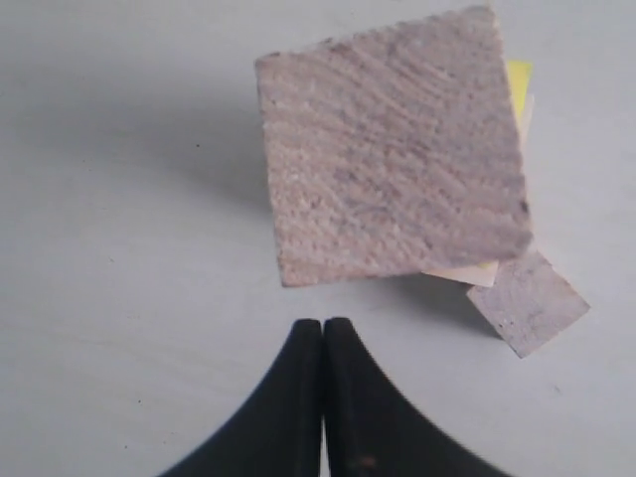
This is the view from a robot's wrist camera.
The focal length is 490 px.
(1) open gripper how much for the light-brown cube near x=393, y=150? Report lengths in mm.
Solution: roughly 52 mm
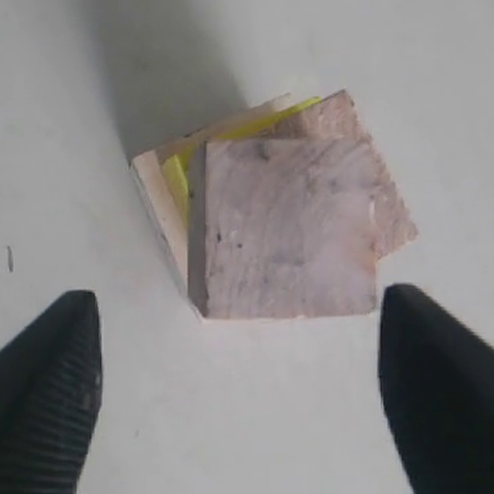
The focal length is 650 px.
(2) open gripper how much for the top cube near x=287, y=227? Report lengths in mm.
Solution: roughly 43 mm
